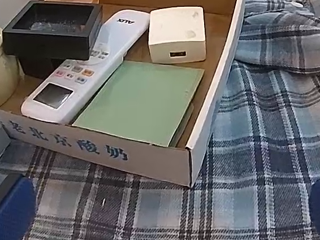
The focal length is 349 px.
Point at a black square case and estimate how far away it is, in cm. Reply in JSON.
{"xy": [52, 30], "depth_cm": 26.1}
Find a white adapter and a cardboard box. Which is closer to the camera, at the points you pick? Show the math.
White adapter: pixel (177, 36), depth ~ 26.8 cm
Cardboard box: pixel (160, 155), depth ~ 17.7 cm
Comparison: 17.7 < 26.8
Closer to the camera: cardboard box
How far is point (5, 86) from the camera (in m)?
0.251
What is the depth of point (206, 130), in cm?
19.4
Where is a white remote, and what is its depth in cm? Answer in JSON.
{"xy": [81, 75], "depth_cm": 25.1}
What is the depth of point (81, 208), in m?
0.189
